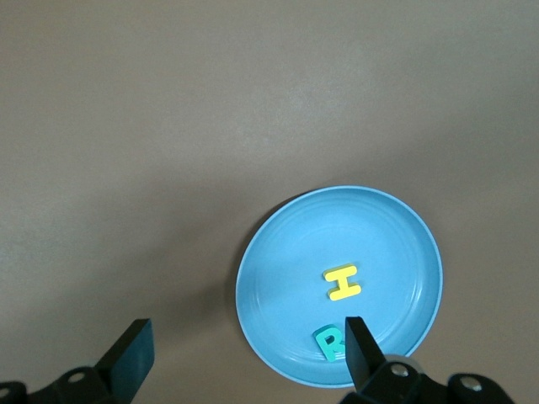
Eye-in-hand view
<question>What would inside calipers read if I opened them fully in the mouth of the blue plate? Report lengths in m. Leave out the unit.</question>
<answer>0.19</answer>
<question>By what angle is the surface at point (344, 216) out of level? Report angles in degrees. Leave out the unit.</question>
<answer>13</answer>
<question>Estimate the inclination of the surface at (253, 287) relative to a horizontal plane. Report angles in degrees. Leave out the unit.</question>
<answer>28</answer>
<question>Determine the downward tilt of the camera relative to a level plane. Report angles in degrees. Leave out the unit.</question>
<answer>81</answer>
